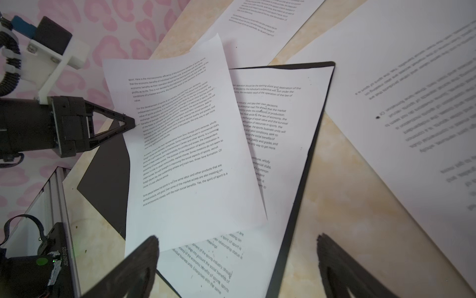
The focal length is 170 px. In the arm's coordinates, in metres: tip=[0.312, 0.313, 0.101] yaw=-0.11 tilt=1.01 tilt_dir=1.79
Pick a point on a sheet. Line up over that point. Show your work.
Sheet: pixel (194, 200)
Where the gripper would land: (276, 241)
Gap right in the image ≈ -0.105 m
Gap up in the image ≈ 0.046 m
Image right, in the arm's axes = (cos(yaw), sin(yaw)) = (cos(-0.11), sin(-0.11)) = (0.994, -0.110)
Image up, in the arm's axes = (-sin(yaw), cos(yaw)) = (0.110, 0.994)
Move = gap right × image right + gap up × image up = -0.105 × (0.994, -0.110) + 0.046 × (0.110, 0.994) = (-0.099, 0.057) m
Goal = tip + move = (0.312, 0.313) + (-0.099, 0.057) = (0.213, 0.370) m
Length of the move = √((-0.099)² + 0.057²) = 0.114 m
Already lined up (within 0.02 m)? 0.114 ≥ 0.02, so no
